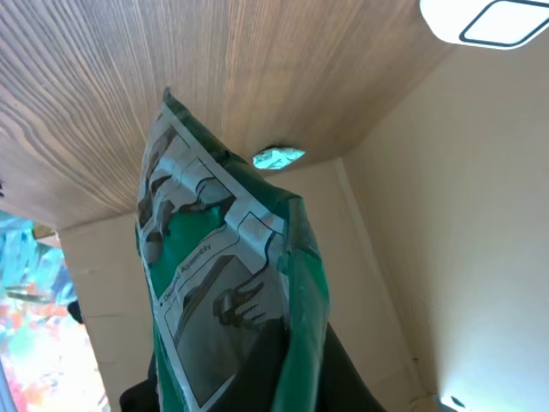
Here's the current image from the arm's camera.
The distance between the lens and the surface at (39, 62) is 351 millimetres.
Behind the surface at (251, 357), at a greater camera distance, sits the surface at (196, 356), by 50 millimetres.
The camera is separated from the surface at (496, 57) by 518 millimetres.
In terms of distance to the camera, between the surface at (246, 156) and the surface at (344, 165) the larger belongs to the surface at (344, 165).
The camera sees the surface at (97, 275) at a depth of 936 millimetres.
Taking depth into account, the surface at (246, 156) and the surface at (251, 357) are 751 millimetres apart.
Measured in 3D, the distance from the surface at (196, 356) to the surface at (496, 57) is 591 millimetres.
